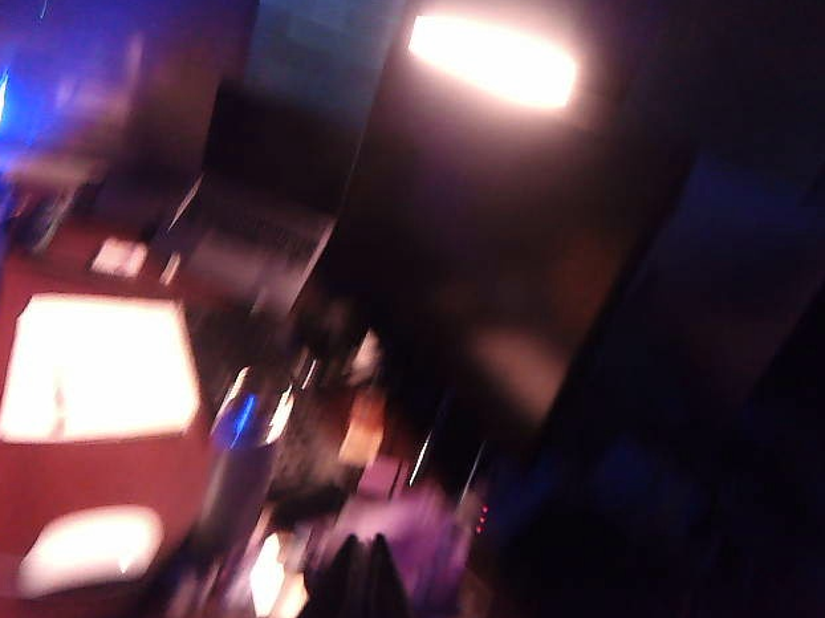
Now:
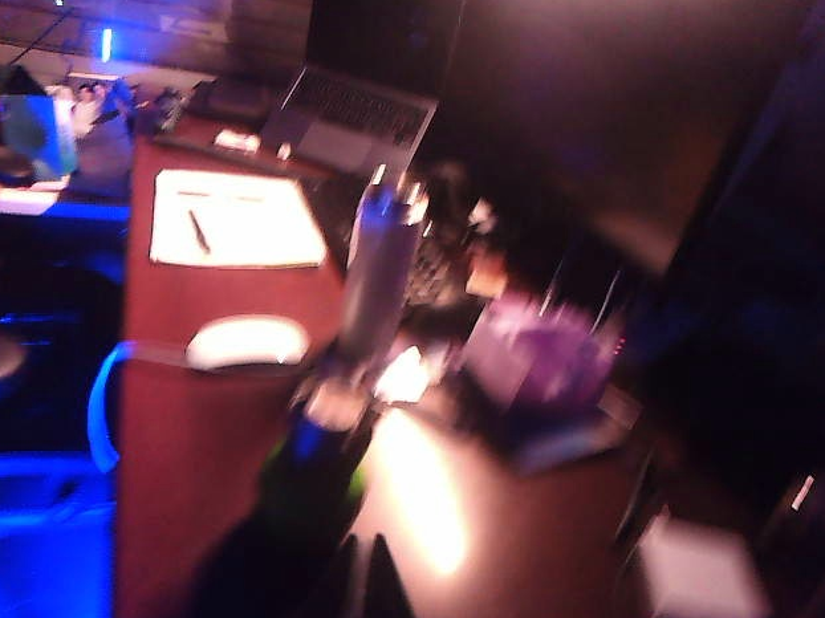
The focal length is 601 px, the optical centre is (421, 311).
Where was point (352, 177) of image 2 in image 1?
[238, 305]
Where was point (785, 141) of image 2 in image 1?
[650, 284]
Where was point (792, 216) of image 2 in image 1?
[655, 353]
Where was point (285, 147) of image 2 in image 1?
[174, 261]
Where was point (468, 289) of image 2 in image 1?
[340, 458]
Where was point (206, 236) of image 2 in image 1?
[65, 397]
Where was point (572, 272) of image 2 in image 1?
[447, 424]
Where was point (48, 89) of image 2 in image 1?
out of view
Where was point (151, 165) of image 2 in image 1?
[16, 299]
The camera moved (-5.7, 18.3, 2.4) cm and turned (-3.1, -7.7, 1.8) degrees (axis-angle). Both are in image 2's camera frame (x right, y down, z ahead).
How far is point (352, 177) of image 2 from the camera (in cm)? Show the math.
In image 1: (238, 305)
Lens distortion: small
Corrected for the turn = (238, 305) rotated by (3.1, 7.7, -1.8) degrees = (322, 277)
Shift in y = 277 − 177 = 100 px
Pixels from centre = 277 − 311 = -34 px
Depth = (focal length × move down − pixels from centre × move ahead) / shift = (601 × 18.3 − (-34) × 2.4) / 100 = (10998.3 − (-81.6)) / 100 = 11079.9 / 100 = 110.8 cm
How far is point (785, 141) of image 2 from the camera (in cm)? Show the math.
In image 1: (650, 284)
Lens distortion: small
Corrected for the turn = (650, 284) rotated by (3.1, 7.7, -1.8) degrees = (748, 239)
Shift in y = 239 − 141 = 98 px
Pixels from centre = 239 − 311 = -72 px
Depth = (focal length × move down − pixels from centre × move ahead) / shift = (601 × 18.3 − (-72) × 2.4) / 98 = (10998.3 − (-172.8)) / 98 = 11171.1 / 98 = 114.0 cm
